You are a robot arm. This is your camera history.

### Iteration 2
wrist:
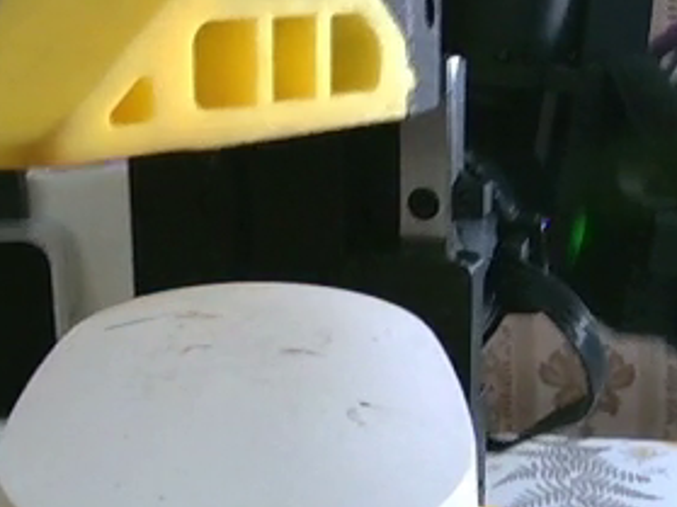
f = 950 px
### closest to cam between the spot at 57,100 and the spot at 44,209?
The spot at 57,100.

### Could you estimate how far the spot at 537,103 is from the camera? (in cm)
24.3 centimetres.

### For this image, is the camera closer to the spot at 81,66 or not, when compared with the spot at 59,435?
No.

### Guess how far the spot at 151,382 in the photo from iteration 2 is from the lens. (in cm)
7.8 centimetres.


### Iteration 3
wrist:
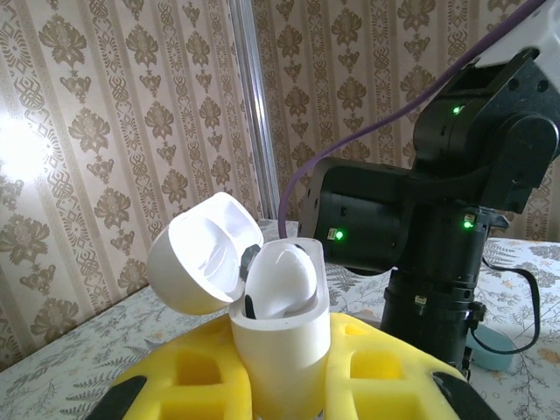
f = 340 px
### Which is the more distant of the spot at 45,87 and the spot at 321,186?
The spot at 45,87.

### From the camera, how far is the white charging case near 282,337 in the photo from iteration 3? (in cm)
6.2 centimetres.

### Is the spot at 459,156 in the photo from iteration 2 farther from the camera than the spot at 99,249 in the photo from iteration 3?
No.

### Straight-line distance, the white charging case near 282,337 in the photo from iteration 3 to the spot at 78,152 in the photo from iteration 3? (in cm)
59.8 centimetres.

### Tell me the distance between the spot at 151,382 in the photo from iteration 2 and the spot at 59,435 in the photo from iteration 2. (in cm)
0.9 centimetres.

